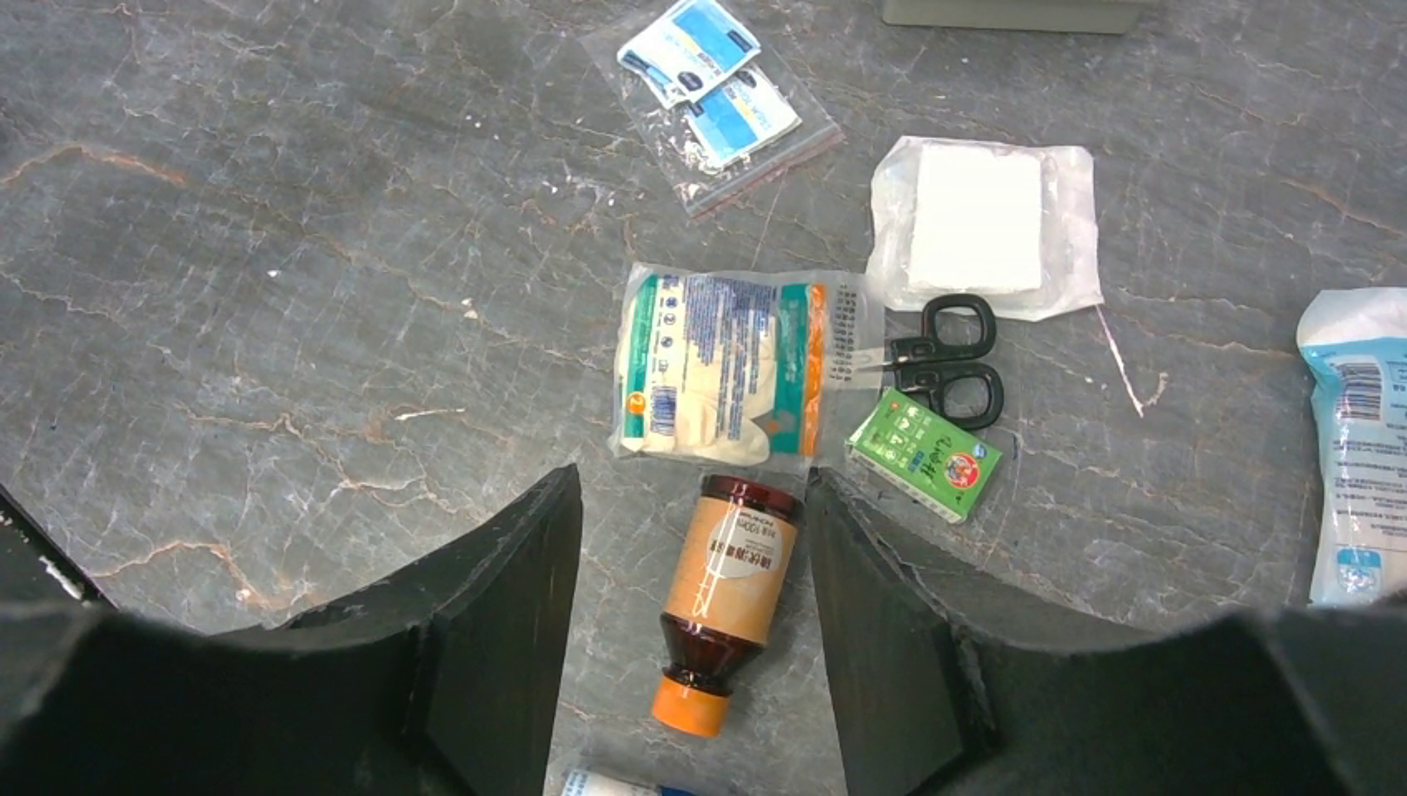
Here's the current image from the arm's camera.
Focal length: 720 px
which is deeper the orange-brown bottle or the white packet at 1004,199 The white packet lies farther out.
How wide must the gripper open to fit around the white packet at 1004,199 in centimetres? That'd be about 10.9 cm.
I'm curious how wide the orange-brown bottle is. Give it in centimetres. Roughly 4.1 cm.
Could you tell me how long the orange-brown bottle is in the real world in centimetres? I'd say 9.8 cm.
